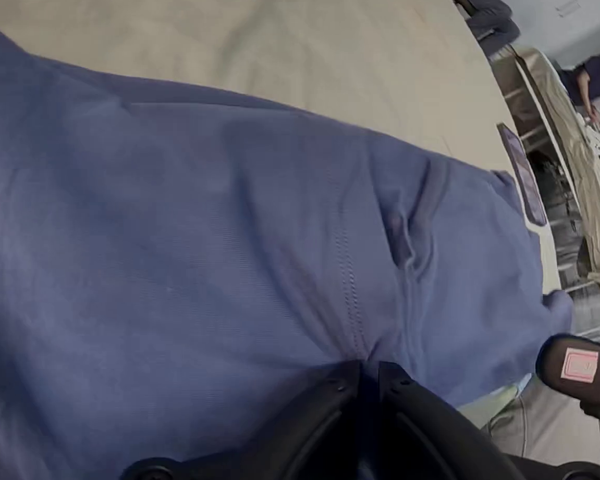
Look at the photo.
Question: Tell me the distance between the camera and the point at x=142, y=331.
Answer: 8.9 centimetres

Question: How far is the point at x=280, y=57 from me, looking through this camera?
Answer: 15.9 centimetres

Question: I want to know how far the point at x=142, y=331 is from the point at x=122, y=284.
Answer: 1.6 centimetres

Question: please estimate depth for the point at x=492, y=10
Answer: 123.5 centimetres

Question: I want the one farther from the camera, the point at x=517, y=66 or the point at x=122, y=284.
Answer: The point at x=517, y=66

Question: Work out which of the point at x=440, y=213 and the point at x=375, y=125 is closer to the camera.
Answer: The point at x=440, y=213

